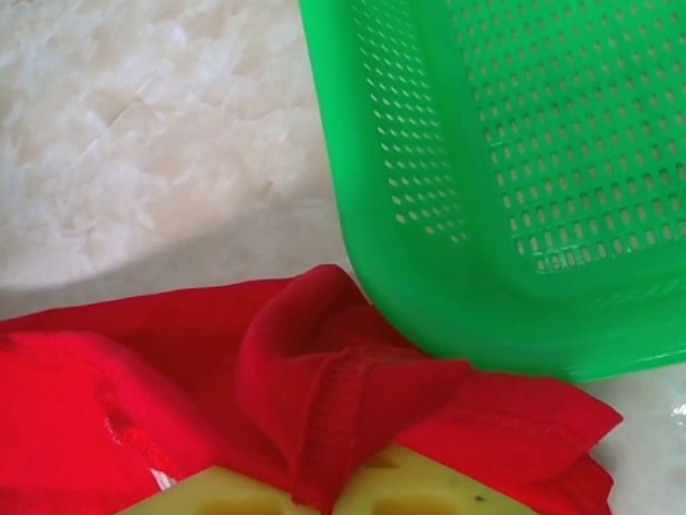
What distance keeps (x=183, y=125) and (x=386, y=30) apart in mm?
164

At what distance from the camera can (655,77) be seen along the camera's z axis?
26.8cm

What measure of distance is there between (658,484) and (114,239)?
12.69 inches

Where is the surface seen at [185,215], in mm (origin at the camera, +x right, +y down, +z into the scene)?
(-97, -26, 359)

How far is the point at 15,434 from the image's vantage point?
34.9cm

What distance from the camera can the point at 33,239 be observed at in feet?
1.337

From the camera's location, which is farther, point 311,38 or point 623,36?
point 623,36

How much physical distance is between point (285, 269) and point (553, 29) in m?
0.183

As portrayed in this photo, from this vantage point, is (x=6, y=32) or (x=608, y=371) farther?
(x=6, y=32)

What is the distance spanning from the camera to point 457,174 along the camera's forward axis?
28.5 centimetres

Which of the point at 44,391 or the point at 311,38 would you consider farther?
the point at 44,391

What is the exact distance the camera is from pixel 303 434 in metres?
0.082

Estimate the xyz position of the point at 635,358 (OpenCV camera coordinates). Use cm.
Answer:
(8.0, 2.7, 16.3)

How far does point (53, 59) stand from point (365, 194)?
351 millimetres

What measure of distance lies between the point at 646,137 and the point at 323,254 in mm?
163

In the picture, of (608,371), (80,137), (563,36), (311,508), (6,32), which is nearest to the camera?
(311,508)

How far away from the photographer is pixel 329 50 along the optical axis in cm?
22.4

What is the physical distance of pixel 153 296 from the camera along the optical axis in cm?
34.3

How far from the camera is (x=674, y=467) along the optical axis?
0.237 meters

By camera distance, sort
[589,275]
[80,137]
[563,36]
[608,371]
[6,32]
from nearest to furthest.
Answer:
[608,371] → [589,275] → [563,36] → [80,137] → [6,32]

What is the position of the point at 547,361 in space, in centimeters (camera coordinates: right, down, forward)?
(6.0, 3.0, 17.5)

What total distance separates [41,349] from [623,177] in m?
0.321

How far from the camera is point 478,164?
290 millimetres
